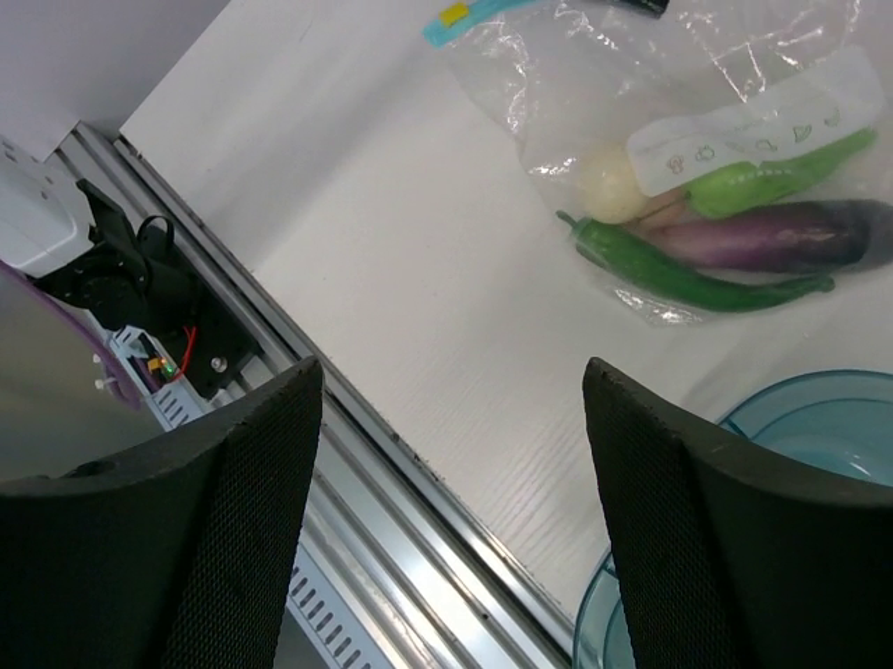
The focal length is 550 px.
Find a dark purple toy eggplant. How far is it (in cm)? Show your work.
Location: (801, 237)
Endpoints: (766, 207), (769, 271)
Apparent size = sqrt((769 - 766)**2 + (271 - 207)**2) = 64 px
Real size ~ 4.5 cm
Depth = focal length * real size / apparent size = 550 * 4.5 / 64 = 38.7 cm
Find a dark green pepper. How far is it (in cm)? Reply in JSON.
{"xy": [611, 247], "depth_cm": 41.5}
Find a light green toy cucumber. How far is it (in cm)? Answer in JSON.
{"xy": [743, 187], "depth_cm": 38.3}
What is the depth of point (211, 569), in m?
0.082
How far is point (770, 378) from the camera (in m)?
0.365
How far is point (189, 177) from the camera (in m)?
0.578
